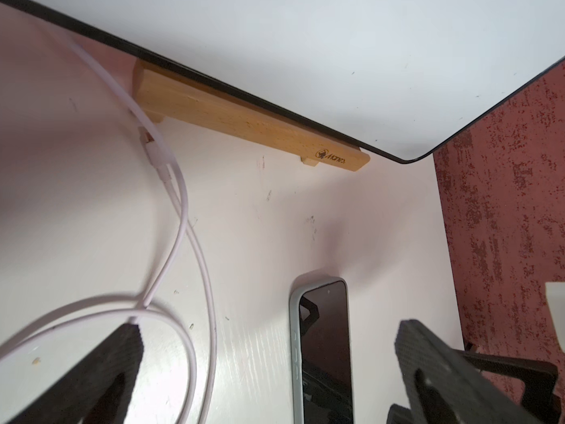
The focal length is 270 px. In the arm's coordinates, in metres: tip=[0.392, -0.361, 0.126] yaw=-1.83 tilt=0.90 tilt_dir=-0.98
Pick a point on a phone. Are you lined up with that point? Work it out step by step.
Phone: pixel (322, 377)
Where the gripper would land if lowered straight down: (163, 283)
Offset right in the picture ≈ 0.146 m
Offset up in the picture ≈ -0.096 m
Picture right, in the arm's axes = (cos(yaw), sin(yaw)) = (cos(-1.83), sin(-1.83)) = (-0.256, -0.967)
Picture up, in the arm's axes = (-sin(yaw), cos(yaw)) = (0.967, -0.256)
Move = offset right × picture right + offset up × picture up = 0.146 × (-0.256, -0.967) + (-0.096) × (0.967, -0.256) = (-0.130, -0.117) m
Goal = tip + move = (0.392, -0.361) + (-0.130, -0.117) = (0.262, -0.478) m
Distance to move = √((-0.130)² + (-0.117)²) = 0.175 m
Lined up (within 0.02 m)? 0.175 ≥ 0.02, so no
